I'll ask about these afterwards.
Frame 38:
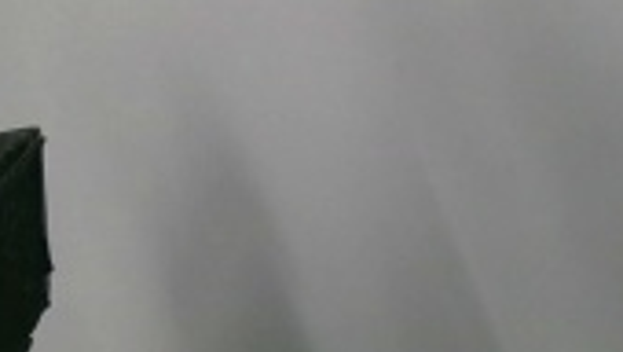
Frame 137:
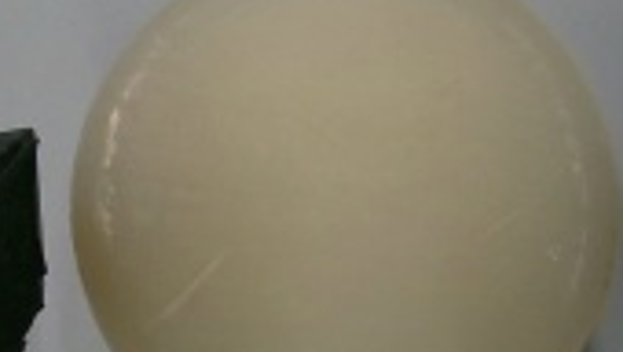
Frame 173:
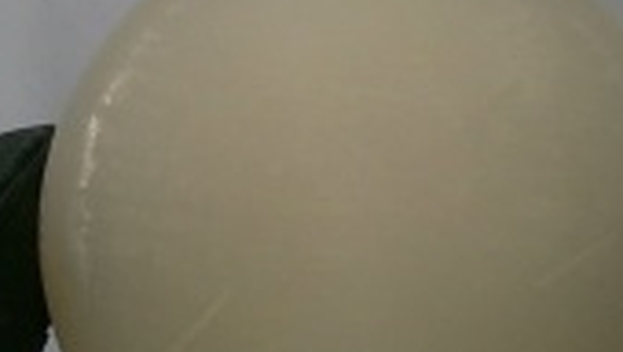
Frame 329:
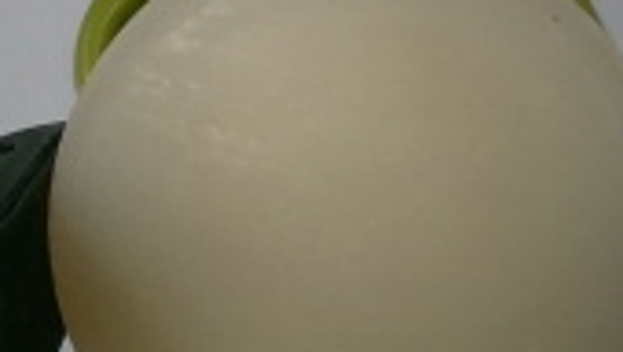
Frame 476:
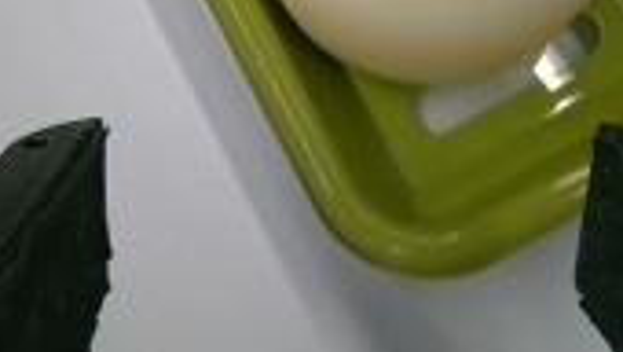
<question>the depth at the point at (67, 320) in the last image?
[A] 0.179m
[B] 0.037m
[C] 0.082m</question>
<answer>C</answer>
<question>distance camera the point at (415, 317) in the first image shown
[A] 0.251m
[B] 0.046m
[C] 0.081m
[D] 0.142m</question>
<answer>D</answer>
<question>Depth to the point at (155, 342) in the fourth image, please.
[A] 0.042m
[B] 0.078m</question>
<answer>B</answer>
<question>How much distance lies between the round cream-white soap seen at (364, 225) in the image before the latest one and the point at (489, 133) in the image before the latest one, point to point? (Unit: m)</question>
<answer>0.014m.</answer>
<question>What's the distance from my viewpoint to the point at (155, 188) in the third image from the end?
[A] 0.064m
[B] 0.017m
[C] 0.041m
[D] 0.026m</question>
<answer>A</answer>
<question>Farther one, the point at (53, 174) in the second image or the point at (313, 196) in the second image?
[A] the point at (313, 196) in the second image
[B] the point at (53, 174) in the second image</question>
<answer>B</answer>
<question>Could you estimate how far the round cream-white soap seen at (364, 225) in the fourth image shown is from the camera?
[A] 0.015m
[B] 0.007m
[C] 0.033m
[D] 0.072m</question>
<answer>D</answer>
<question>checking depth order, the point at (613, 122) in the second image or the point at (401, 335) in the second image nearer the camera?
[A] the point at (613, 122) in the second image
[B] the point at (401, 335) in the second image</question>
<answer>B</answer>
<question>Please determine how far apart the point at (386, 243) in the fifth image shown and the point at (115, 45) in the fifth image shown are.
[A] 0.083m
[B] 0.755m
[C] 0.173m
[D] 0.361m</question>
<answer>A</answer>
